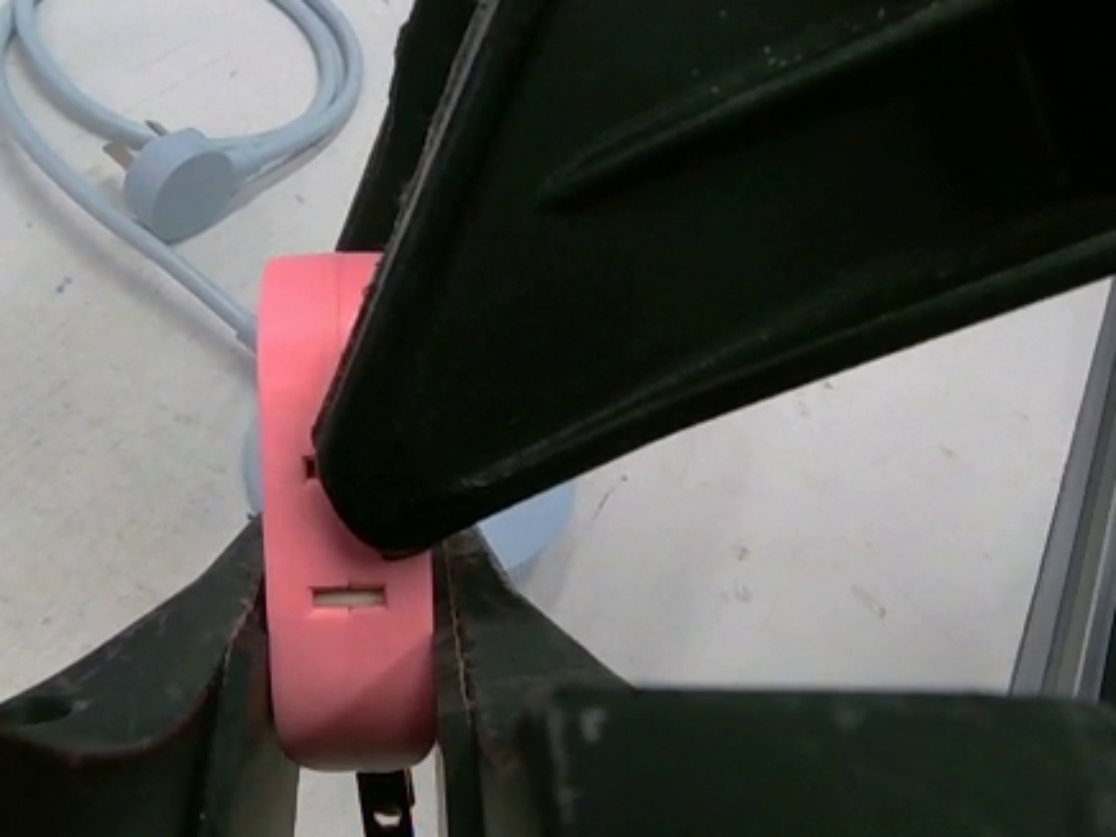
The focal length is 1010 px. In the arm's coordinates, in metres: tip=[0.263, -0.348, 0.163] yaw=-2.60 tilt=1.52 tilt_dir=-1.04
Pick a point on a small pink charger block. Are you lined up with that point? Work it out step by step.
Small pink charger block: pixel (346, 607)
Spot straight below the gripper: (374, 532)
Gap right in the picture: about -0.012 m
Gap up in the picture: about -0.032 m
Picture right, in the arm's axes = (cos(yaw), sin(yaw)) = (cos(-2.60), sin(-2.60)) = (-0.857, -0.516)
Picture up, in the arm's axes = (-sin(yaw), cos(yaw)) = (0.516, -0.857)
Move = gap right * picture right + gap up * picture up = -0.012 * (-0.857, -0.516) + (-0.032) * (0.516, -0.857) = (-0.006, 0.034) m
Goal = tip + move = (0.263, -0.348) + (-0.006, 0.034) = (0.257, -0.314) m
Length of the move = sqrt((-0.006)^2 + 0.034^2) = 0.035 m
Lined up (within 0.02 m)? 0.035 >= 0.02, so no
